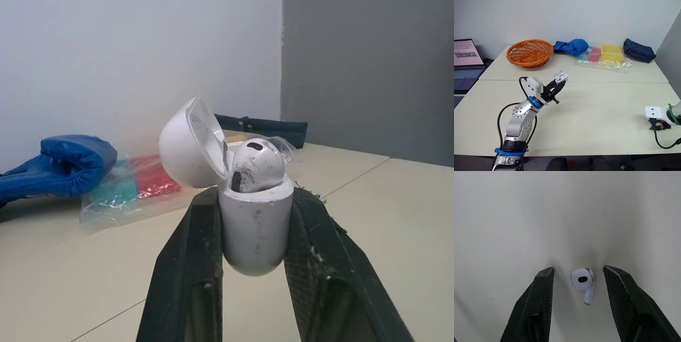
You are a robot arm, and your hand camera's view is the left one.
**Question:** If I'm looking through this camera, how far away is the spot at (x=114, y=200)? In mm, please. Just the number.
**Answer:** 390

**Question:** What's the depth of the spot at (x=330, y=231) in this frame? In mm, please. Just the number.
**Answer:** 66

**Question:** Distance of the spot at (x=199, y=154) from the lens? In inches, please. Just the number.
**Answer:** 2.7

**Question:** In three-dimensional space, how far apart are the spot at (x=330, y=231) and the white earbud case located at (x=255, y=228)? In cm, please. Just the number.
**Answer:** 1.8

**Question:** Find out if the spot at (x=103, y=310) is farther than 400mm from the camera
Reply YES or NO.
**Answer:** NO

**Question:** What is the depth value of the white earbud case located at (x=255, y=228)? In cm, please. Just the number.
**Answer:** 7.1

